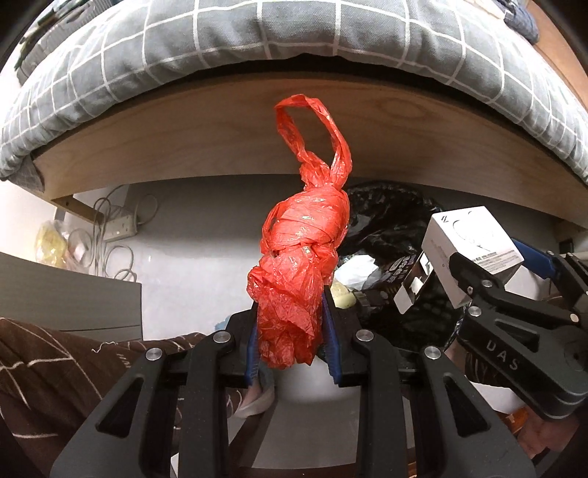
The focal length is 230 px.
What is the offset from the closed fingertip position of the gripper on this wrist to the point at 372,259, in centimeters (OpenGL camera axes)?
(17.9, -0.6, -34.7)

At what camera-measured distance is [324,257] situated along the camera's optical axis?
0.378 ft

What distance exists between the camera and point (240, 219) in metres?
0.572

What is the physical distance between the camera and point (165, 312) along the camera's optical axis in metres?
0.528

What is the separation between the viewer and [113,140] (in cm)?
20.9

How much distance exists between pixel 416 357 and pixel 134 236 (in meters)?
0.746

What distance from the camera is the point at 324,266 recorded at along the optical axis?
0.114 metres

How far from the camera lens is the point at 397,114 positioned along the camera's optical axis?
0.597 ft

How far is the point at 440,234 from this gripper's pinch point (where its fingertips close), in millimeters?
125

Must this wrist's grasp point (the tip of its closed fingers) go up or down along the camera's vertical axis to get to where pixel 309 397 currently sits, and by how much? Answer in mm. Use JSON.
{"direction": "down", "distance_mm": 347}

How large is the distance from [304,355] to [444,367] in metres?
0.055

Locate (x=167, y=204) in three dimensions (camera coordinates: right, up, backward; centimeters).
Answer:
(-37.2, 10.9, -59.8)

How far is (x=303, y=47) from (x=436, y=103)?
0.139 metres

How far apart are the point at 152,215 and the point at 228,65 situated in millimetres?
579

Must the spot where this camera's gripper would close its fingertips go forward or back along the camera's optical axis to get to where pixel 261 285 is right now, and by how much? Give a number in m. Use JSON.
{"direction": "back", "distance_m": 0.038}

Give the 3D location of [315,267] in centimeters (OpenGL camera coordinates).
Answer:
(1.1, -1.2, -10.4)

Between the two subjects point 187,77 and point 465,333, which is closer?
point 465,333

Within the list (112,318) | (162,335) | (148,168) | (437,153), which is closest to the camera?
(437,153)

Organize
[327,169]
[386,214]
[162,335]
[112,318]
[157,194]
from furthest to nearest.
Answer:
[157,194]
[162,335]
[112,318]
[386,214]
[327,169]

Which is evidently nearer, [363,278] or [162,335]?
[363,278]

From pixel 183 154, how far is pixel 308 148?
0.543 feet

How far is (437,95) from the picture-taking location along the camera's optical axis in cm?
14.7

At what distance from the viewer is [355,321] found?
0.088m

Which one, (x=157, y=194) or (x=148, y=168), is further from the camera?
(x=157, y=194)

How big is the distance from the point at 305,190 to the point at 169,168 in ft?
0.870

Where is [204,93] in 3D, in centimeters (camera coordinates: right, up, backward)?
(-8.2, 13.9, -16.7)

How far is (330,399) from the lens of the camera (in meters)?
0.454
